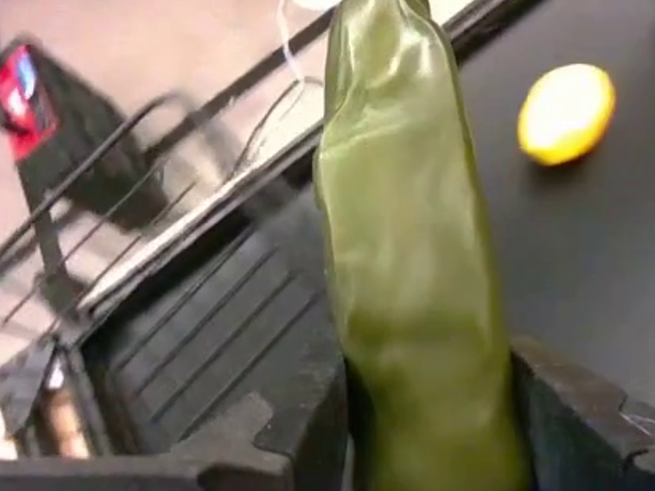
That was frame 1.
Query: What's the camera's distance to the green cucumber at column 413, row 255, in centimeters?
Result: 8.5 centimetres
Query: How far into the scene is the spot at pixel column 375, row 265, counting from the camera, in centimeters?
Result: 8.7 centimetres
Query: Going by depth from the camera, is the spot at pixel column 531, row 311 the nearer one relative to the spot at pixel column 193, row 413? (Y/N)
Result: Y
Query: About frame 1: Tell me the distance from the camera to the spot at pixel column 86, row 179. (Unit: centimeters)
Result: 135.7 centimetres
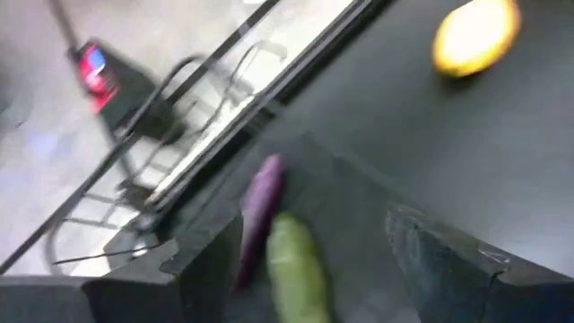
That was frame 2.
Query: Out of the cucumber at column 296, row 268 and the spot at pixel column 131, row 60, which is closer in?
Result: The cucumber at column 296, row 268
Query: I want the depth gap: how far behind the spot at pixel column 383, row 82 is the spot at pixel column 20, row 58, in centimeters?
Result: 213.5 centimetres
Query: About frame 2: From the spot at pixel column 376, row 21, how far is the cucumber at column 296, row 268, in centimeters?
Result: 27.8 centimetres
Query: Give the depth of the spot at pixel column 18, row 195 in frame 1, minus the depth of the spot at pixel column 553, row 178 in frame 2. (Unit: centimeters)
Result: 168.5 centimetres
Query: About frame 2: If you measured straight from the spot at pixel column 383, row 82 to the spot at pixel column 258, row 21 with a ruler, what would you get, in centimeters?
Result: 141.3 centimetres
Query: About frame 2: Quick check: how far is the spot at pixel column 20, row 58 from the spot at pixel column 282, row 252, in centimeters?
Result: 329.4 centimetres
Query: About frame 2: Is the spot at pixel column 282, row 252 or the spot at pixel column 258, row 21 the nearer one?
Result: The spot at pixel column 282, row 252
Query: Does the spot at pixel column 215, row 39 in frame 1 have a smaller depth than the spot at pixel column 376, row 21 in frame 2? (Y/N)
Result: N
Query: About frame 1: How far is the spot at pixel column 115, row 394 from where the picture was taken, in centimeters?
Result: 40.8 centimetres
